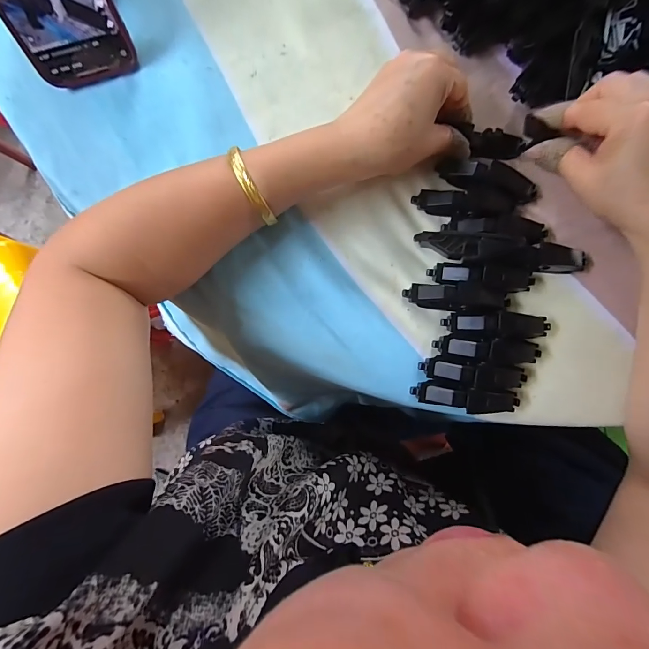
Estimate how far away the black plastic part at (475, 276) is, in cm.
27.9
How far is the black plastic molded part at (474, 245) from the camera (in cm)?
27.5
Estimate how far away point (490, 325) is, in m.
0.271
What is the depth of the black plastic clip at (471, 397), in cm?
27.3
